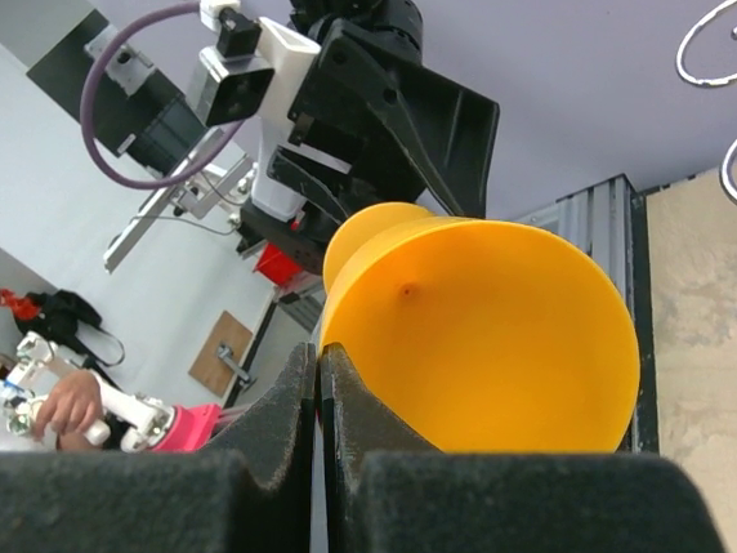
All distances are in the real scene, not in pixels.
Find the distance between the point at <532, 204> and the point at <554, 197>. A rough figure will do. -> approx. 3 centimetres
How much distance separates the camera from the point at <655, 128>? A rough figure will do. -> approx. 73 centimetres
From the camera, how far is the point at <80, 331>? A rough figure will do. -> approx. 238 centimetres
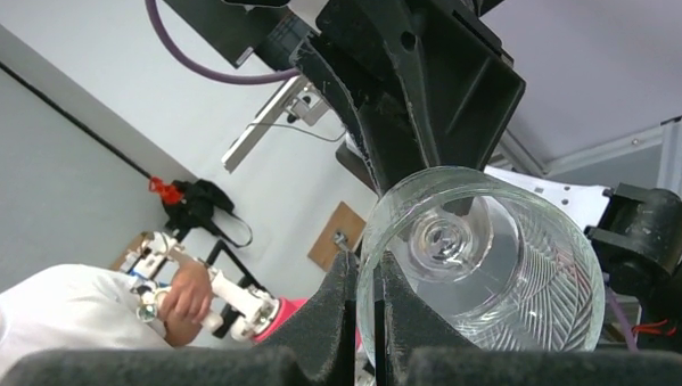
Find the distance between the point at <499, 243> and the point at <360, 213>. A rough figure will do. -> approx. 292 centimetres
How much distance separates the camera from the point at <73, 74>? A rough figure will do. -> approx. 236 centimetres
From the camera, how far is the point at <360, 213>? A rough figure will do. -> approx. 307 centimetres
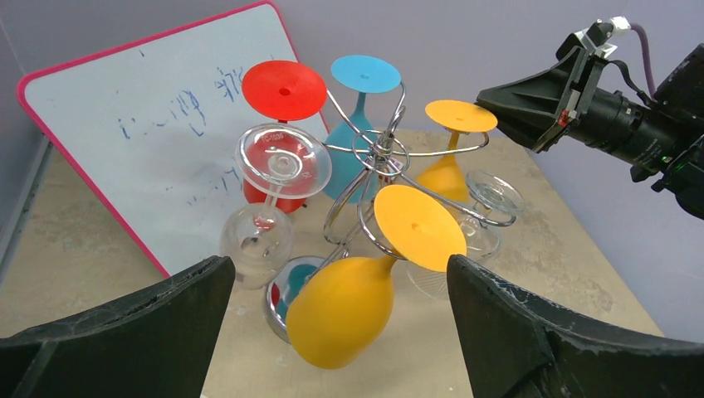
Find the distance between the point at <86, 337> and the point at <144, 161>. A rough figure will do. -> approx. 43 centimetres
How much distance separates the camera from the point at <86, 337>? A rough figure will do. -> approx. 7 centimetres
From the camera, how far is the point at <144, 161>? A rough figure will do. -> approx. 44 centimetres
